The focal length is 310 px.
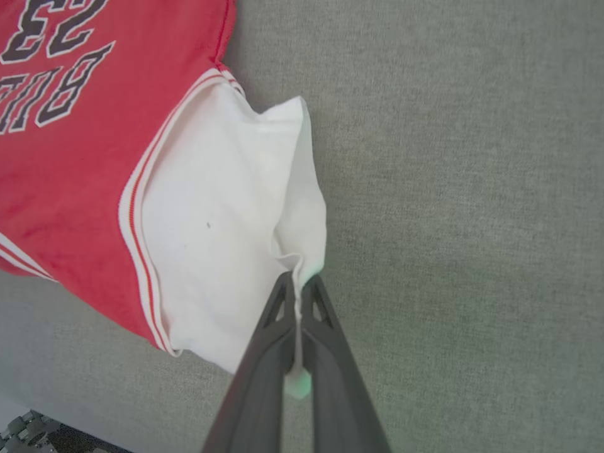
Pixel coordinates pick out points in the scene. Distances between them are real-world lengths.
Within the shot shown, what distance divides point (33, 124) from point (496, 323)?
28.0cm

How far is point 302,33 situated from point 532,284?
183 mm

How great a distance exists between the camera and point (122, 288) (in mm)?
157

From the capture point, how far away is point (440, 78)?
167 millimetres

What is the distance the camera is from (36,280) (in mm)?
214

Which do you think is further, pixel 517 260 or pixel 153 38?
pixel 153 38

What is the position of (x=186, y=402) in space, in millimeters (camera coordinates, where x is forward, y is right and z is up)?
(179, -67, -103)

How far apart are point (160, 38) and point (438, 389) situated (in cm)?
24.6

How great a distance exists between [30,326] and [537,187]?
0.33 meters

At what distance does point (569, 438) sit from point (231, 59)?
267 mm

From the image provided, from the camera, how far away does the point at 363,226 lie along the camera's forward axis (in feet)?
0.54

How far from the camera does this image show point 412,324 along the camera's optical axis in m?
0.16

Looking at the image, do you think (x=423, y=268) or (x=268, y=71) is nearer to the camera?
(x=423, y=268)

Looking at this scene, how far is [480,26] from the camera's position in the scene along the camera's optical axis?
0.17 metres

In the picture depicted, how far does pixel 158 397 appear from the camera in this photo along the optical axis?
184mm

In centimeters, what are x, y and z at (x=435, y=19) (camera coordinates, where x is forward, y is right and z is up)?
(17.3, 7.4, 11.6)

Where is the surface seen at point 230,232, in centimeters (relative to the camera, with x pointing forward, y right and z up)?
(13.2, -3.0, -0.3)

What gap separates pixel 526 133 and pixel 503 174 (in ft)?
0.08

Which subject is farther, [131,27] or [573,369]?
[131,27]

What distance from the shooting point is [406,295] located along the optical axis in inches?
6.19

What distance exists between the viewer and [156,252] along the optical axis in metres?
0.15
